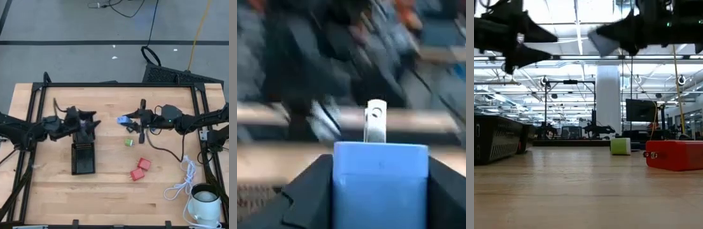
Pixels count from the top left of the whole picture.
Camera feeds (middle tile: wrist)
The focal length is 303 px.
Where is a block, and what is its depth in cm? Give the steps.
Location: (379, 202)
Edge pixels: (333, 211), (426, 213)
Size in pixels = sqrt((426 - 333)^2 + (213 - 211)^2) = 93 px
Physical size ≈ 2.6 cm
Depth = focal length * physical size / size in pixels = 303 * 2.6 / 93 = 8.5 cm
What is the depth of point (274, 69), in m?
0.237
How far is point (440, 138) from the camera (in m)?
0.622
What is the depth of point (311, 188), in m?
0.076
